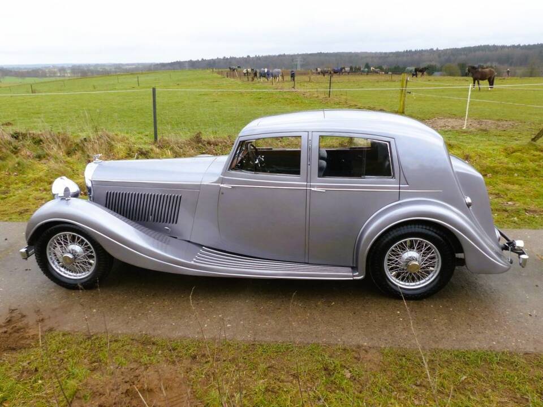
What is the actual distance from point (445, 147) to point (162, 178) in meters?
2.90

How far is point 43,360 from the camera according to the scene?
303 centimetres

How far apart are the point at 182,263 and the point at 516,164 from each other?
26.7 feet

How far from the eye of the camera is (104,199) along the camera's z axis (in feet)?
14.4

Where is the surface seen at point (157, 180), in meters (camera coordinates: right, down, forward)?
(-1.23, -0.25, 4.22)

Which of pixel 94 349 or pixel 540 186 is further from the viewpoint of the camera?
pixel 540 186

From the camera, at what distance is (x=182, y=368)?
2.96 meters

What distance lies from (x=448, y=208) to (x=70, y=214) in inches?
141

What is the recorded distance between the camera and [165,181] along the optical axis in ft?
13.7

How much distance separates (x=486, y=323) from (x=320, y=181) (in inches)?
76.9

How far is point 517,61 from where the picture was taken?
72.3 metres

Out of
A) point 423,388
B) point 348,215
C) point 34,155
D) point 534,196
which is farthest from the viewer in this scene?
point 34,155

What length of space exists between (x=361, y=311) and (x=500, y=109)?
65.1ft

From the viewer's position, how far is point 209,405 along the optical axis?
2.62 meters

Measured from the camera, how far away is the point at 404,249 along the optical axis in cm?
372

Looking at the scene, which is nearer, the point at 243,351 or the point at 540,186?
the point at 243,351

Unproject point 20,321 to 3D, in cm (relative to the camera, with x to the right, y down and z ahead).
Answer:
(-230, 108, 360)

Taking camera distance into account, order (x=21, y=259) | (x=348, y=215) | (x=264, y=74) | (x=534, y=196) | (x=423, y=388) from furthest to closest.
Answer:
(x=264, y=74)
(x=534, y=196)
(x=21, y=259)
(x=348, y=215)
(x=423, y=388)

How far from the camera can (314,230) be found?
3820 millimetres

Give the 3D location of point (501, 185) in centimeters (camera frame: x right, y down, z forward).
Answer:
(451, -35, 769)

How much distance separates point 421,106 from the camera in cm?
2072

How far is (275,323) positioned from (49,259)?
2421mm

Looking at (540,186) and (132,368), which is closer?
(132,368)
